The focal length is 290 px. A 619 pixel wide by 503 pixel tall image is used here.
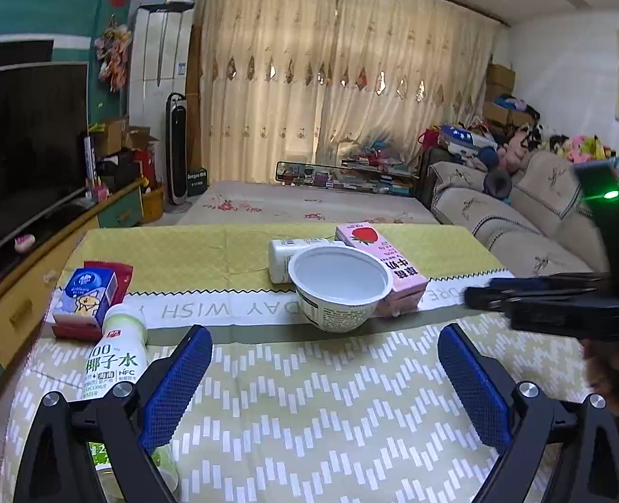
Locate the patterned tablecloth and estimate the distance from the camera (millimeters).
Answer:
[324, 435], 166 millimeters

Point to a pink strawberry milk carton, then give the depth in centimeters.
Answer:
[385, 266], 26.5 centimeters

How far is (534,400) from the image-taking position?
2.04 inches

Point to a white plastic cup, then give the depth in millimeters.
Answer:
[341,287], 272 millimeters

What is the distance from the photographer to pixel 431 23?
6.351 feet

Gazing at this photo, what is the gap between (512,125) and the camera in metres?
1.864

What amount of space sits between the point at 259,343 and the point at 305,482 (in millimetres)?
124

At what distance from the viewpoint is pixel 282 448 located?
6.07 inches

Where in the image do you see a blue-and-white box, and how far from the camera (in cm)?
(85, 294), 21.0 cm

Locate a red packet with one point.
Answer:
[124, 277]

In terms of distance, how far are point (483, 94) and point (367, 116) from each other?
1283 millimetres

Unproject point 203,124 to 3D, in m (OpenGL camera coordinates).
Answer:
(-1.025, 1.213, -2.450)

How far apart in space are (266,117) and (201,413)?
2731mm

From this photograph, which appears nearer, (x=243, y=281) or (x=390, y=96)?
(x=243, y=281)

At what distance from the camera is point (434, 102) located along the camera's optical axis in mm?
2369

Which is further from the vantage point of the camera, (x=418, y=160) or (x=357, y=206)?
(x=418, y=160)

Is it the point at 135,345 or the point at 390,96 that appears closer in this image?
the point at 135,345

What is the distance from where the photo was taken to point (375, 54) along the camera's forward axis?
2.185m

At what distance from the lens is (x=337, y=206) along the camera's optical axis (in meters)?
2.066

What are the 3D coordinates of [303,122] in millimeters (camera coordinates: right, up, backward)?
(-65, 1253, -2604)

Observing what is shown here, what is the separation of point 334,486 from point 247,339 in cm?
14.1

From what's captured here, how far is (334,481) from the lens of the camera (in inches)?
5.33

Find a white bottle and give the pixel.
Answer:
(284, 259)
